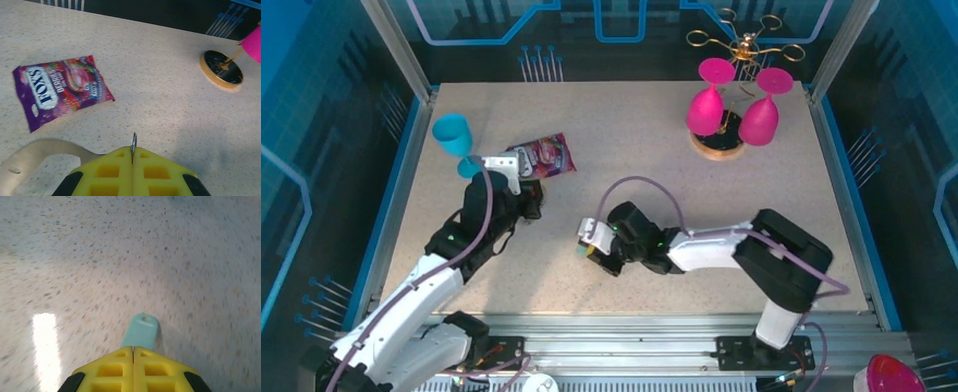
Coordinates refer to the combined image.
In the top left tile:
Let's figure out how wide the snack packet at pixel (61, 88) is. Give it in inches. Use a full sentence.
Edge to edge, the snack packet at pixel (61, 88) spans 6.3 in.
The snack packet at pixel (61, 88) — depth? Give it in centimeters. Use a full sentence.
Relative to the camera, the snack packet at pixel (61, 88) sits at a depth of 29.0 cm.
